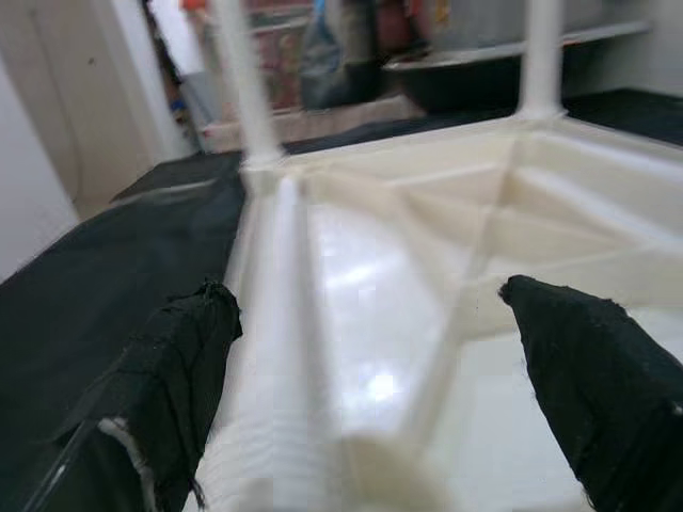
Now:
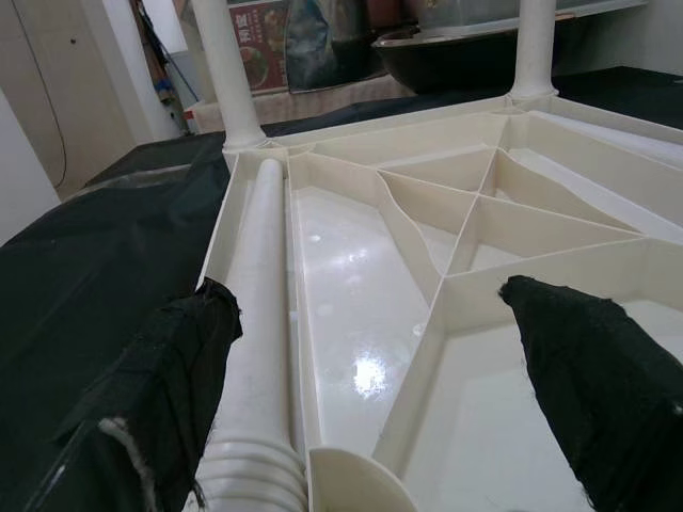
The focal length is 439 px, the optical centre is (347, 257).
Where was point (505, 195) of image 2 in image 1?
[515, 210]
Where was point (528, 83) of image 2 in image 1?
[535, 105]
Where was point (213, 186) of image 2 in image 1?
[232, 202]
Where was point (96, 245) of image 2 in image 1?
[122, 257]
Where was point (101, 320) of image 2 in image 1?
[131, 327]
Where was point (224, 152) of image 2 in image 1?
[243, 169]
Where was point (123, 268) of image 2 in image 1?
[149, 278]
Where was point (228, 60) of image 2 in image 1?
[250, 83]
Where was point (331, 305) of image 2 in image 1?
[350, 313]
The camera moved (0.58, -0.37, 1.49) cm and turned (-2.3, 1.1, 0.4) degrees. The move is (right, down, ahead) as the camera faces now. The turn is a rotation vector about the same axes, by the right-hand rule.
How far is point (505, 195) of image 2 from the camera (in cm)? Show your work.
Same point in image 1: (515, 210)
Lens distortion: small
Corrected for the turn = (515, 210) rotated by (2.3, -1.1, -0.4) degrees = (506, 191)
Disparity in y = 191 - 195 = -4 px, too small to triangulate
Depth by eye ≈ 31.2 cm
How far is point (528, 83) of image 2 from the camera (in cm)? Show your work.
Same point in image 1: (535, 105)
Lens distortion: small
Corrected for the turn = (535, 105) rotated by (2.3, -1.1, -0.4) degrees = (527, 85)
Disparity in y = 85 - 83 = 2 px, too small to triangulate
Depth by eye ≈ 45.9 cm
